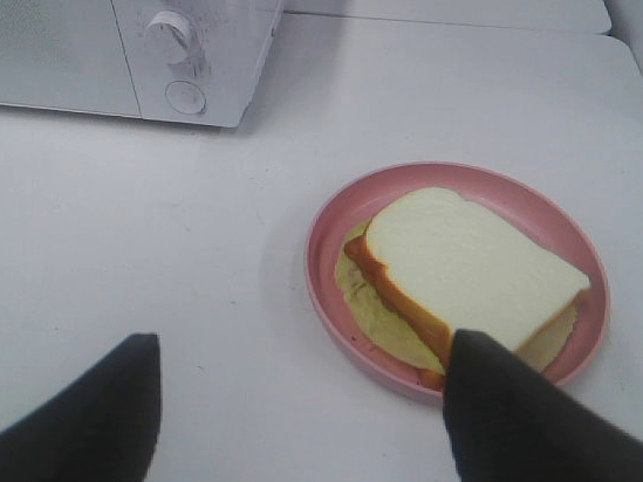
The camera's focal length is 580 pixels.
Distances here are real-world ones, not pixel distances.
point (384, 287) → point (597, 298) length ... 146 mm
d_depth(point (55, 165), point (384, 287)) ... 131 mm
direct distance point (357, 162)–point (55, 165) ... 273 mm
